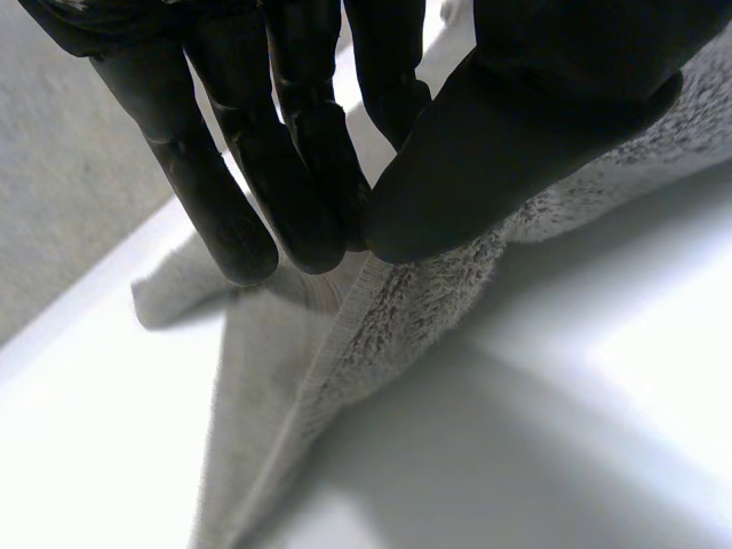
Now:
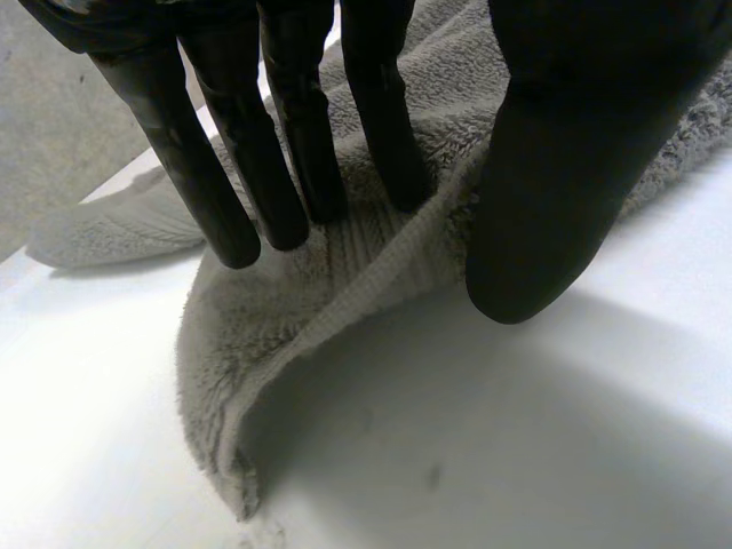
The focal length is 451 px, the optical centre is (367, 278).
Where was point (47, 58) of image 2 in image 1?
[57, 155]
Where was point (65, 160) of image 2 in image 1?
[74, 238]
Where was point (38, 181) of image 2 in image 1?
[51, 257]
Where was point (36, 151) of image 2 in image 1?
[49, 232]
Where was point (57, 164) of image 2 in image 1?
[68, 241]
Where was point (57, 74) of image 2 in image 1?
[66, 167]
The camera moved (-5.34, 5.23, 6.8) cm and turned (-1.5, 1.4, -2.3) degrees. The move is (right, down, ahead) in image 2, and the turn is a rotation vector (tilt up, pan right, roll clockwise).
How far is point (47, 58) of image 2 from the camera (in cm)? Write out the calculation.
Match in image 1: (57, 155)
Lens distortion: small
Corrected for the turn = (57, 155) rotated by (1.5, -1.4, 2.3) degrees = (44, 127)
Shift in y = 127 − 58 = 69 px
Pixels from centre = 127 − 278 = -151 px
Depth = (focal length × move down − pixels from centre × move ahead) / shift = (451 × 5.23 − (-151) × 6.8) / 69 = (2358.73 − (-1026.8)) / 69 = 3385.53 / 69 = 49.1 cm
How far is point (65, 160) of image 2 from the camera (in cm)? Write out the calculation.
Match in image 1: (74, 238)
Lens distortion: small
Corrected for the turn = (74, 238) rotated by (1.5, -1.4, 2.3) degrees = (59, 213)
Shift in y = 213 − 160 = 53 px
Pixels from centre = 213 − 278 = -65 px
Depth = (focal length × move down − pixels from centre × move ahead) / shift = (451 × 5.23 − (-65) × 6.8) / 53 = (2358.73 − (-442)) / 53 = 2800.73 / 53 = 52.8 cm
